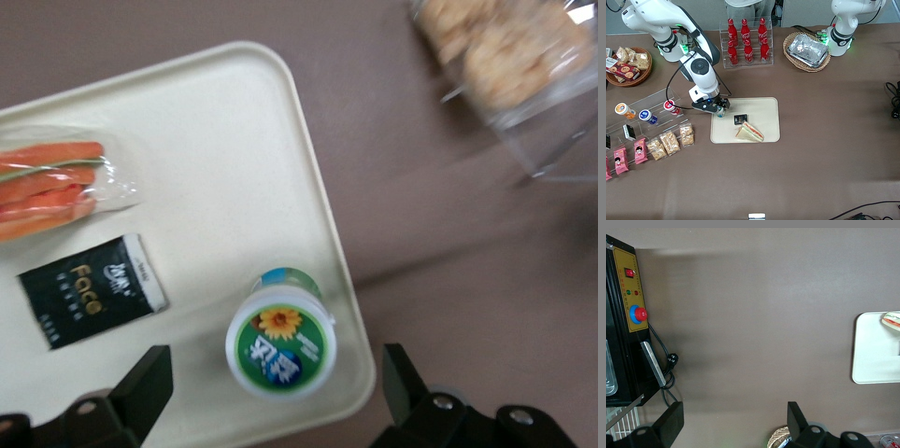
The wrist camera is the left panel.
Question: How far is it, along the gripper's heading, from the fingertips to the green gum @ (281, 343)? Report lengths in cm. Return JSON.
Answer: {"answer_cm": 1.8}

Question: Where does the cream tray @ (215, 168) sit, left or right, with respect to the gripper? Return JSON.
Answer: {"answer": "left"}

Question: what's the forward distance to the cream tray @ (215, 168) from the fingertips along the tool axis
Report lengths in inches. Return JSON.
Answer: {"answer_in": 4.2}

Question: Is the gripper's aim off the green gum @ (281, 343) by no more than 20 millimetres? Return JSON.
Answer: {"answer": true}

